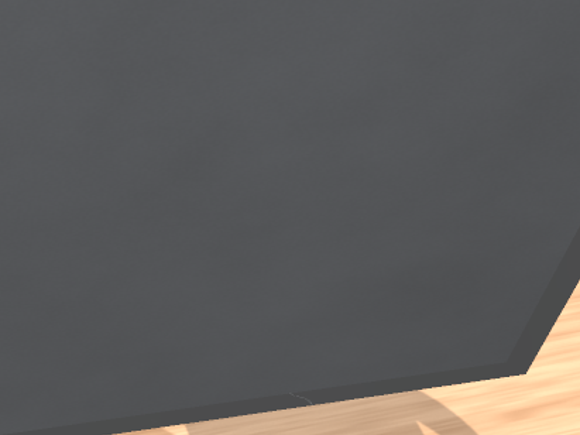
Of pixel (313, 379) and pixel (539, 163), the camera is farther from pixel (313, 379).
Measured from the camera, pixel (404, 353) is 16 in away.
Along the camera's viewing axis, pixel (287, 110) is 12 in out.
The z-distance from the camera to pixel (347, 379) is 16 in.
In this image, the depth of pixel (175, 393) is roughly 16 in.
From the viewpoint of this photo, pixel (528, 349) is 17 in away.
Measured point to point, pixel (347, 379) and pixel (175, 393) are 2 in apart.
